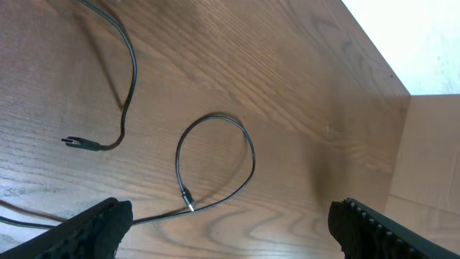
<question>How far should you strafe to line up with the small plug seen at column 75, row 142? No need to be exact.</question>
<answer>Left 181 mm</answer>
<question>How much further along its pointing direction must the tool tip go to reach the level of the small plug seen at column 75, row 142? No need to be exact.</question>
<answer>164 mm</answer>
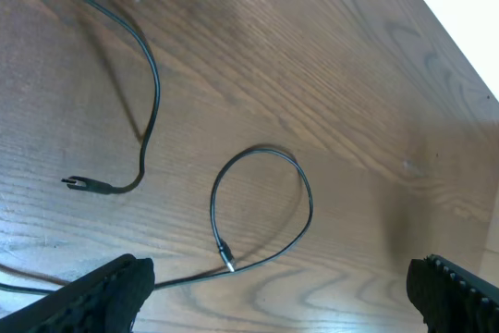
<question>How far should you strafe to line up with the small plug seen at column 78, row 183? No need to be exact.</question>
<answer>Left 183 mm</answer>
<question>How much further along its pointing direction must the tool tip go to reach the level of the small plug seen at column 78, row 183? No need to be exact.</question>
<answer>163 mm</answer>
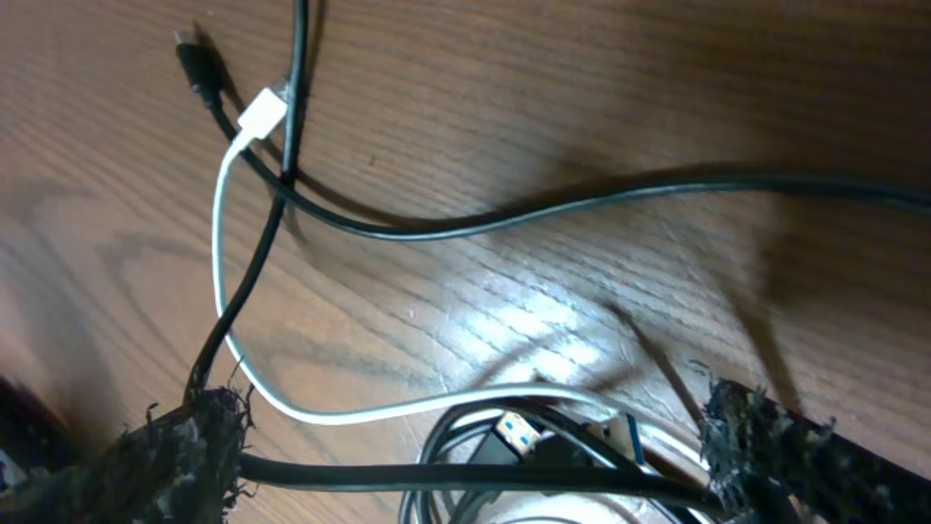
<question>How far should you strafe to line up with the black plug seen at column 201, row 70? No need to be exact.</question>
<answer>Left 97 mm</answer>
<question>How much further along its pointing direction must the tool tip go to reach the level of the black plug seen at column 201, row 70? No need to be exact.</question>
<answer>115 mm</answer>
